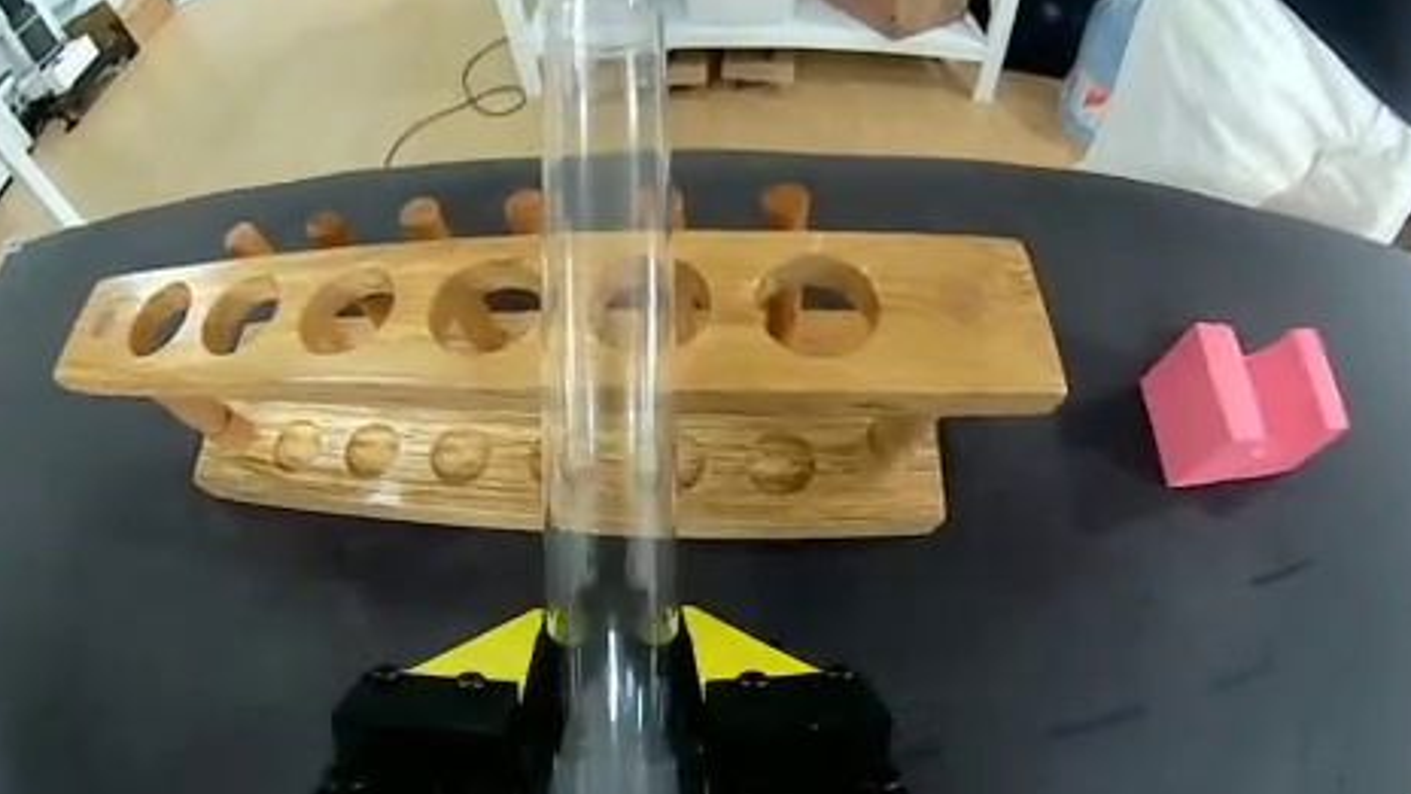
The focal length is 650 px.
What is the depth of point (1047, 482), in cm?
16.7
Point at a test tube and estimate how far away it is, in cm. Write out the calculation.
Position in the image: (606, 260)
Edge pixels: (544, 512), (672, 509)
Span in pixels = √((672 - 544)² + (512 - 509)²) = 128 px
Actual span ≈ 1.9 cm
Depth = focal length · actual span / span in pixels = 650 · 1.9 / 128 = 9.6 cm
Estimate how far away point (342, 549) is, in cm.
18.4
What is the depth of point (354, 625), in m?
0.171
